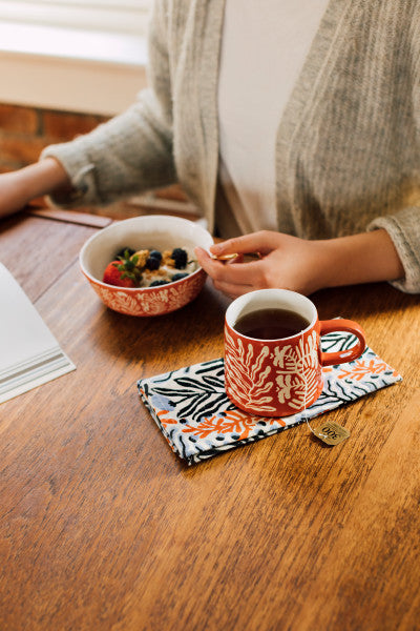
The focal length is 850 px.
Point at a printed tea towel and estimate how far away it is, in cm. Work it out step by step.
Location: (232, 427)
Opposite edges: (154, 419), (396, 372)
Size in pixels = √((396 − 154)² + (419 − 372)²) = 247 px
Real size ≈ 22.7 cm
Distance from the camera = focal length × real size / size in pixels = 850 × 22.7 / 247 = 78.1 cm
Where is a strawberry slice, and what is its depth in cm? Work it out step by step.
Location: (123, 271)
Opposite edges: (102, 279), (137, 267)
Size in pixels = √((137 − 102)² + (279 − 267)²) = 37 px
Real size ≈ 3.8 cm
Distance from the camera = focal length × real size / size in pixels = 850 × 3.8 / 37 = 87.3 cm
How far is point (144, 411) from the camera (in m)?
0.80
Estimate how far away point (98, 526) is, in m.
0.71
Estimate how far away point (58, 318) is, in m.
0.92
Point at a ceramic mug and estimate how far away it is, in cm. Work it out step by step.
Location: (281, 355)
Opposite edges: (227, 393), (351, 320)
Size in pixels = √((351 − 227)² + (393 − 320)²) = 144 px
Real size ≈ 12.8 cm
Distance from the camera = focal length × real size / size in pixels = 850 × 12.8 / 144 = 75.6 cm
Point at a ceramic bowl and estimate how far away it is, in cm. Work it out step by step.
Location: (144, 240)
Opposite edges: (83, 272), (212, 242)
Size in pixels = √((212 − 83)² + (272 − 242)²) = 132 px
Real size ≈ 14.7 cm
Distance from the camera = focal length × real size / size in pixels = 850 × 14.7 / 132 = 94.7 cm
